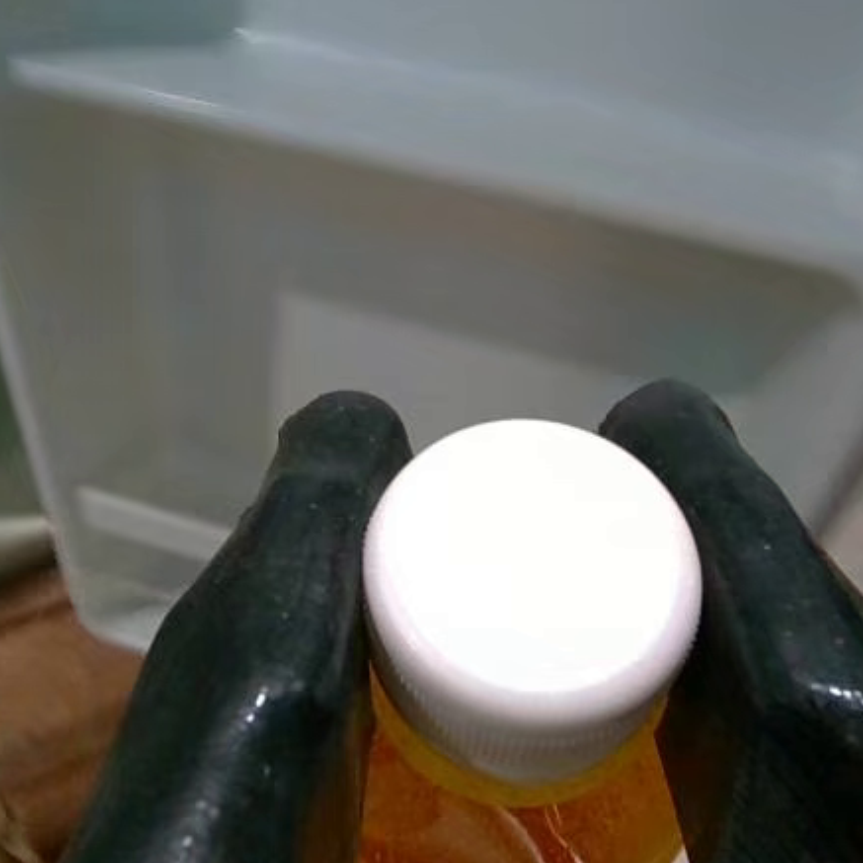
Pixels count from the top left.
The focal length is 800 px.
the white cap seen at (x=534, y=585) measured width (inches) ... 1.1
